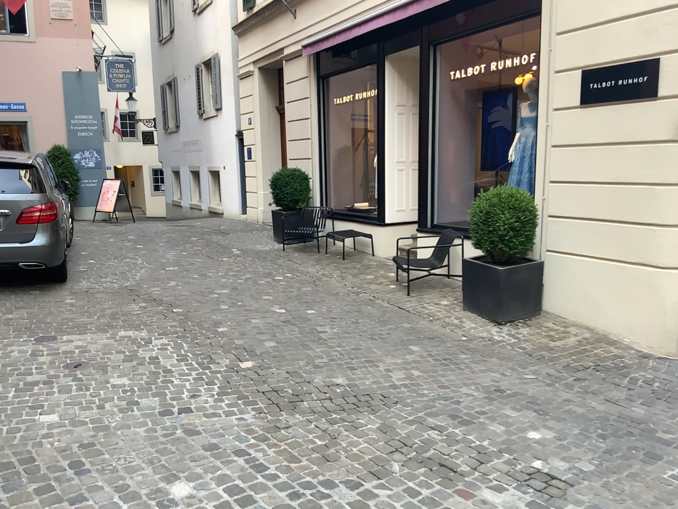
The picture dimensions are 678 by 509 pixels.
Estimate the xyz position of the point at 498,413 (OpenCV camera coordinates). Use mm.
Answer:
(1107, 1067, 3807)

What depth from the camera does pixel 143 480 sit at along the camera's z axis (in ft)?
8.79

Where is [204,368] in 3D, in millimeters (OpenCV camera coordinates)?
(-975, 857, 4266)

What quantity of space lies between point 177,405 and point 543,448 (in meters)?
2.23

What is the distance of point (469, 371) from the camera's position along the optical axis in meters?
4.66

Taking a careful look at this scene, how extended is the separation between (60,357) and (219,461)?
207cm

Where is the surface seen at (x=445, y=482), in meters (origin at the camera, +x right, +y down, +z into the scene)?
(0.56, 1.15, 2.85)

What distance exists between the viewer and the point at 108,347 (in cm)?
462

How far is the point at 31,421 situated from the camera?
10.5 ft

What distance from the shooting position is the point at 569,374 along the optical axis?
4816 millimetres

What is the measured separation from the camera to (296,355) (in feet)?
15.5

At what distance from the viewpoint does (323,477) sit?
2.80 m

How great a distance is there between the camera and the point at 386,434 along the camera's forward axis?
11.0 ft

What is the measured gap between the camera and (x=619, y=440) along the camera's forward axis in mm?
3527
